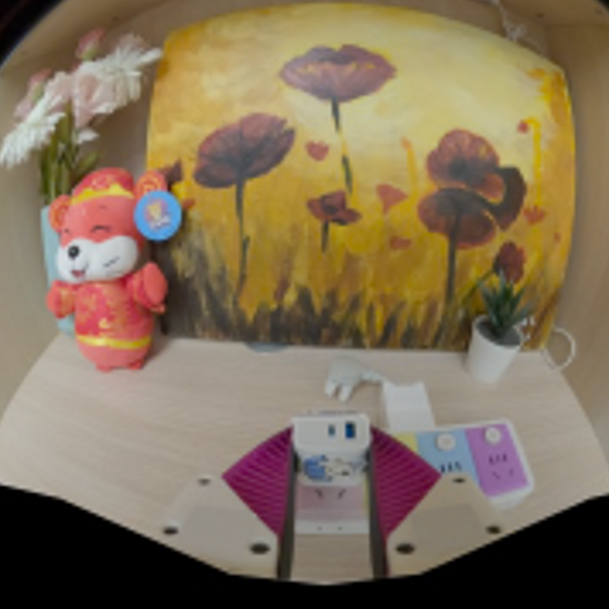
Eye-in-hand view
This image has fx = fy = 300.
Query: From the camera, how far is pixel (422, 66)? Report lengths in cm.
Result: 20.5 centimetres
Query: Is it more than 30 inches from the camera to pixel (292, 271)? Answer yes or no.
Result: no
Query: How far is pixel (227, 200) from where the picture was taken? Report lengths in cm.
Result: 28.0 centimetres
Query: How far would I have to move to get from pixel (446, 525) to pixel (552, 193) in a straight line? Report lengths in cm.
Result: 34.5 centimetres
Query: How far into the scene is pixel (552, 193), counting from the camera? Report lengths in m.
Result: 0.228 metres
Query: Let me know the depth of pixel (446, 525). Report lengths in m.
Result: 0.064 metres
